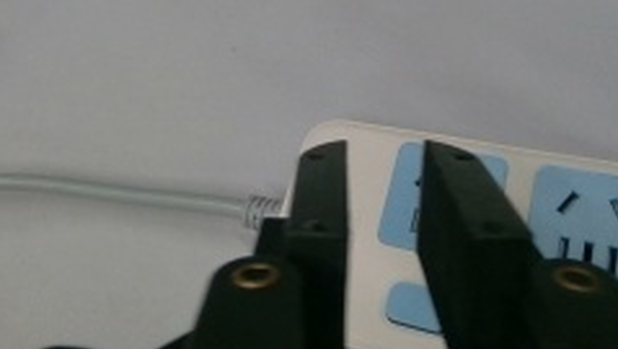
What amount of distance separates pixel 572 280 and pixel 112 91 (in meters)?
0.23

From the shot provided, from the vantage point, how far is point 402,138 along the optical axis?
7.09 inches

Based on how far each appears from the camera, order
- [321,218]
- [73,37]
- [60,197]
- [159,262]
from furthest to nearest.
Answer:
[73,37]
[60,197]
[159,262]
[321,218]

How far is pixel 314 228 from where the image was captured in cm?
8.2

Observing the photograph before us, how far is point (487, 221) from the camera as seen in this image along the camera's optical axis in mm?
81

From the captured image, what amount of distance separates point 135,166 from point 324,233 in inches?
6.93

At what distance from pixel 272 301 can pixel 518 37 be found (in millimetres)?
178

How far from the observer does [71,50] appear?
275 mm

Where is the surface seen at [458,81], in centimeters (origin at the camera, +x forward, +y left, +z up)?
(21.2, -5.7, 3.6)

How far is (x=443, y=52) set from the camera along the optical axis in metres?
0.22

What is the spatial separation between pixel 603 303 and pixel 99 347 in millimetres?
192

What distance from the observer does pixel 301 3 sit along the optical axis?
0.25 metres

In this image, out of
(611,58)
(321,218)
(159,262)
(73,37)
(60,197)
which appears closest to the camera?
(321,218)

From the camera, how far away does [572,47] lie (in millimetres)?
204

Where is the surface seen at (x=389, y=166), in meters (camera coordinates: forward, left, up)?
(0.178, -0.025, 0.003)

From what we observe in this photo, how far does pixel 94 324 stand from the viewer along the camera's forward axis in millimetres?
219

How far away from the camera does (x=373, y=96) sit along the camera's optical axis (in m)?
0.22

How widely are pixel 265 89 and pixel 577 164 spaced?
0.13m

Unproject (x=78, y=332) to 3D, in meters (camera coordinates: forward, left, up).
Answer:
(0.220, 0.087, -0.060)

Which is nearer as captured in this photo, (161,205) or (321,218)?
(321,218)

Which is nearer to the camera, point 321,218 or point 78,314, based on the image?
point 321,218

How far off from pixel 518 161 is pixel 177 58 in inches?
6.25
